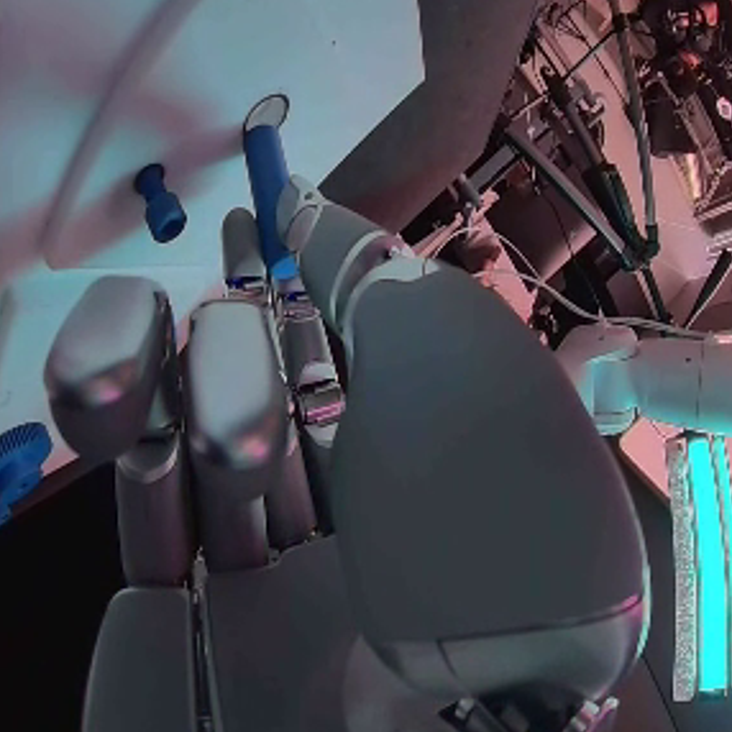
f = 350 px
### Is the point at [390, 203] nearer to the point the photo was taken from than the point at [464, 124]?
no

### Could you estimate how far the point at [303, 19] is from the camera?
9.8 cm

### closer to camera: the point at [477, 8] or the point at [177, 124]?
the point at [177, 124]

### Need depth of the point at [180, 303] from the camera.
20.3 cm

